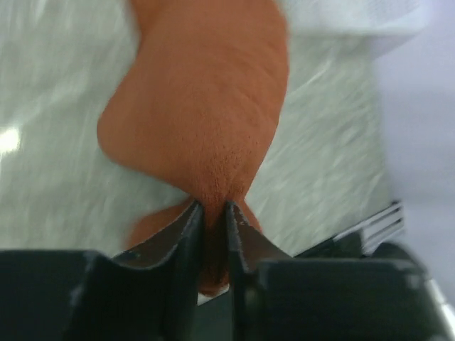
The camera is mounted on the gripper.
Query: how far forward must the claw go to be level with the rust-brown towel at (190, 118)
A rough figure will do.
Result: The rust-brown towel at (190, 118) lies ahead of the gripper tips, along the gripper axis, by 9 centimetres.
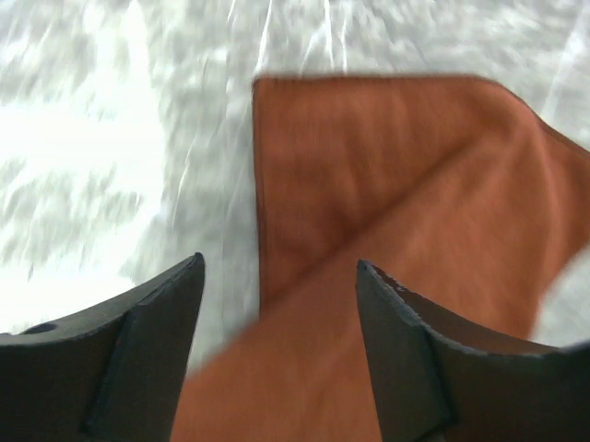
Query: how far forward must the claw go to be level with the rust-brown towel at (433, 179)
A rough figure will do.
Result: The rust-brown towel at (433, 179) lies ahead of the gripper tips, along the gripper axis, by 8 centimetres.
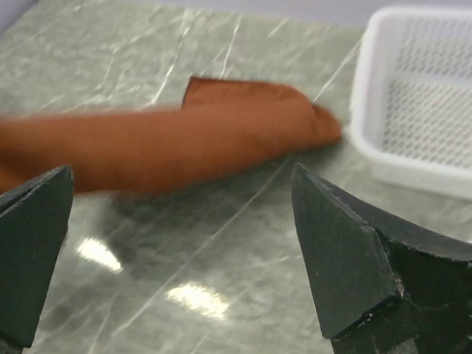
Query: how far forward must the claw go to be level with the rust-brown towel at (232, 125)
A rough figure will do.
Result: The rust-brown towel at (232, 125) lies ahead of the gripper tips, along the gripper axis, by 20 centimetres.
